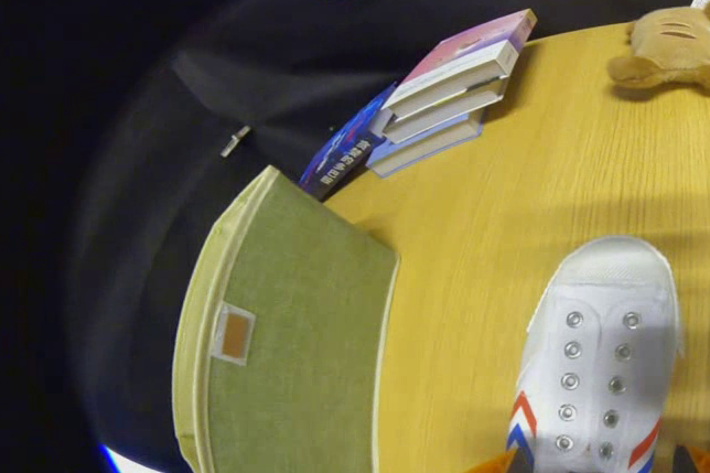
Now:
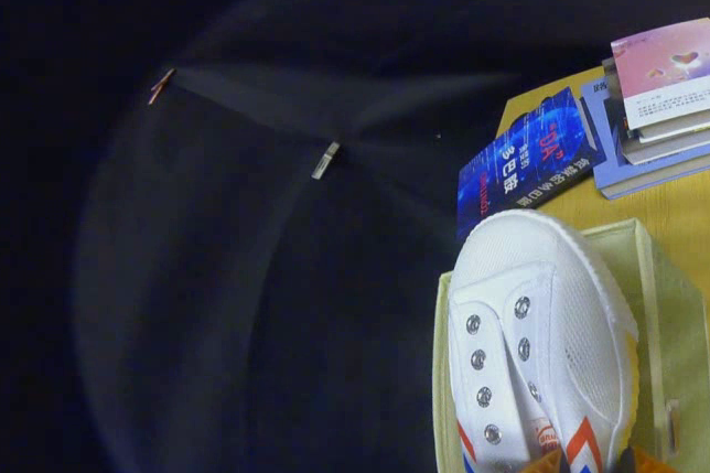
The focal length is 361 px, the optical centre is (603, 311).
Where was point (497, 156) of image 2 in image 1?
[332, 142]
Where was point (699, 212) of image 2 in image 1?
[432, 183]
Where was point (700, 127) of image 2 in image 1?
[442, 101]
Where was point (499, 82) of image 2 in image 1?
[379, 80]
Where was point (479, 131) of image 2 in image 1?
hidden
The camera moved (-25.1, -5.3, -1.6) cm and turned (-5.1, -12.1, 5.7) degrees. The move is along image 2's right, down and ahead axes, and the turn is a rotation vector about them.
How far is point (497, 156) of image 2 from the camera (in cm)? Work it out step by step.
Match in image 1: (332, 142)
Lens distortion: too large to triangulate
Depth: about 52.1 cm
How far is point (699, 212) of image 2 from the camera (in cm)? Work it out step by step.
Match in image 1: (432, 183)
Lens distortion: too large to triangulate
Depth: about 40.2 cm
